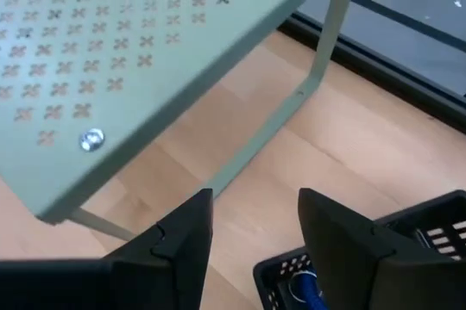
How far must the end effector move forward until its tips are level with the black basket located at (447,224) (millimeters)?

76 mm

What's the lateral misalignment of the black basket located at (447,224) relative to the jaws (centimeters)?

right 14.5 cm

